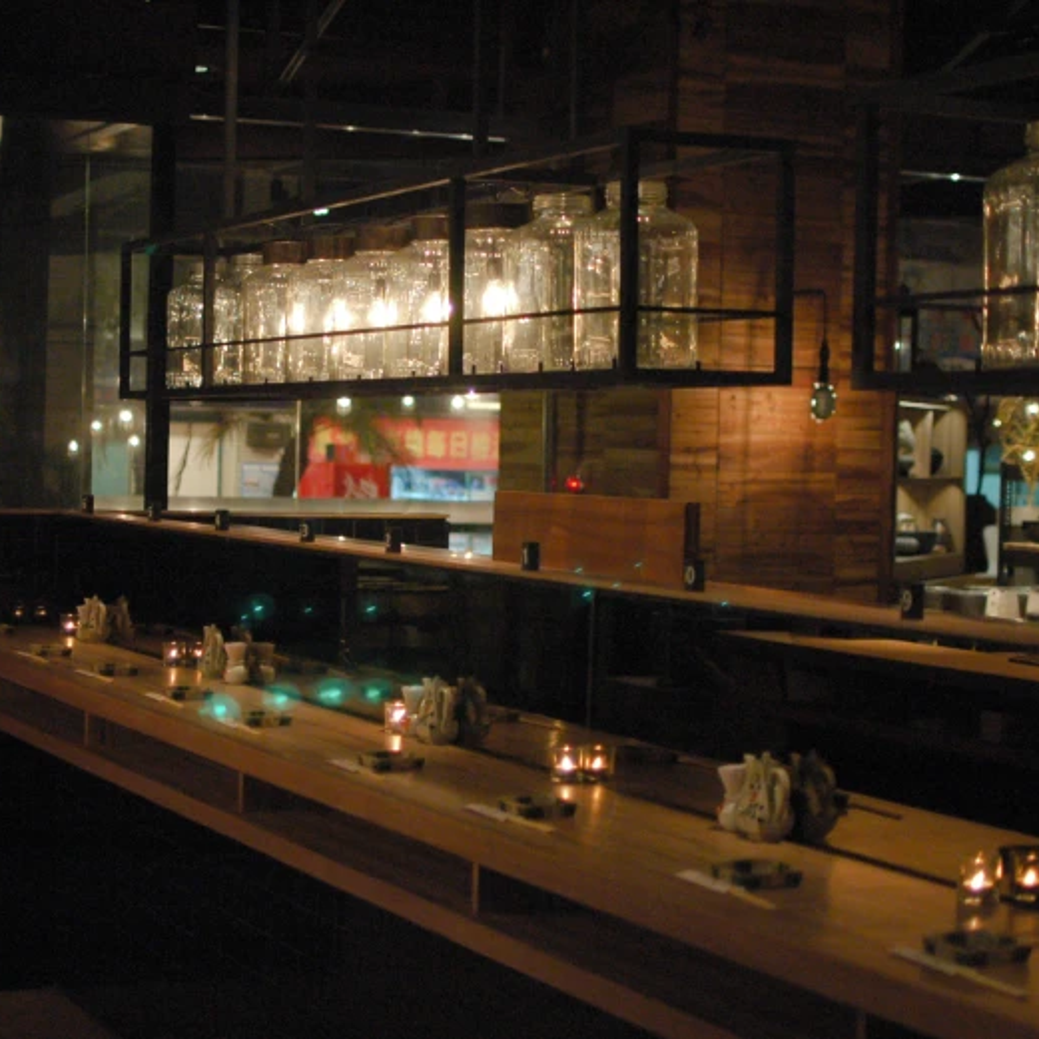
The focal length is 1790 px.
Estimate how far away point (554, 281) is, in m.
3.670
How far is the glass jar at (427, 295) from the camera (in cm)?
411.7
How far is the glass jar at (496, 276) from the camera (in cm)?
386.3
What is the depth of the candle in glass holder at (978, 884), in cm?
246.9
